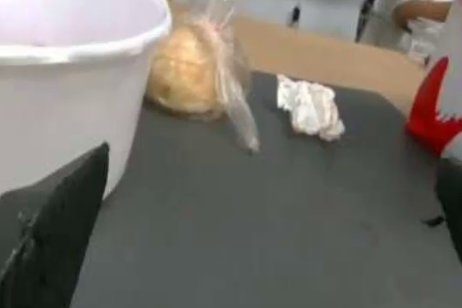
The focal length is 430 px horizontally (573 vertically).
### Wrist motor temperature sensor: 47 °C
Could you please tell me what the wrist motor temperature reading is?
47 °C

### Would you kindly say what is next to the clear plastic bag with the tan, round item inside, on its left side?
A white bucket-like container is to the left of the plastic bag.

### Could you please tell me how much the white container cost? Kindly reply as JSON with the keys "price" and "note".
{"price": null, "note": "The price can't be told from the photo."}

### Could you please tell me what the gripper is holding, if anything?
Nothing

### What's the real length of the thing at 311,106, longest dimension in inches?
2.6 inches

